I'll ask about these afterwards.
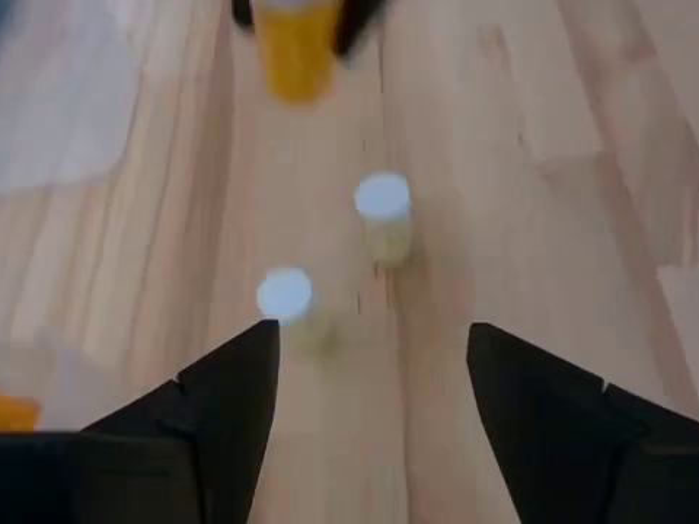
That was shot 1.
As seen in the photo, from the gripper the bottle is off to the right.
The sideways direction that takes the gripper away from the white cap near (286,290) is right.
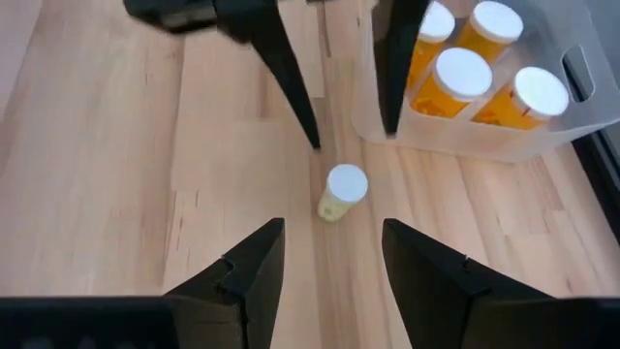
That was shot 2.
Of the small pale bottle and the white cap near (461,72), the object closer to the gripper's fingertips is the small pale bottle.
